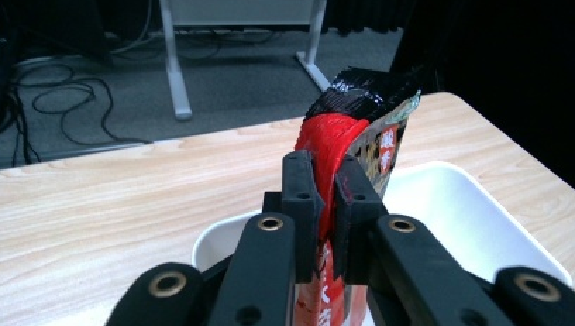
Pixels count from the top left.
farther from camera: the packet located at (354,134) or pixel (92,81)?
Pixel (92,81).
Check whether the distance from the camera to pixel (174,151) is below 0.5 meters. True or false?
True.
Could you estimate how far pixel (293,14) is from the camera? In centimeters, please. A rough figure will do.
Around 155 centimeters.
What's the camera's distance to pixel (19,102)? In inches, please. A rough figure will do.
Around 50 inches.
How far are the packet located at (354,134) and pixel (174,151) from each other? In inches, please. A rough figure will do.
Around 12 inches.
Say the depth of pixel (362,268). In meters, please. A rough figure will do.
Around 0.08 meters.
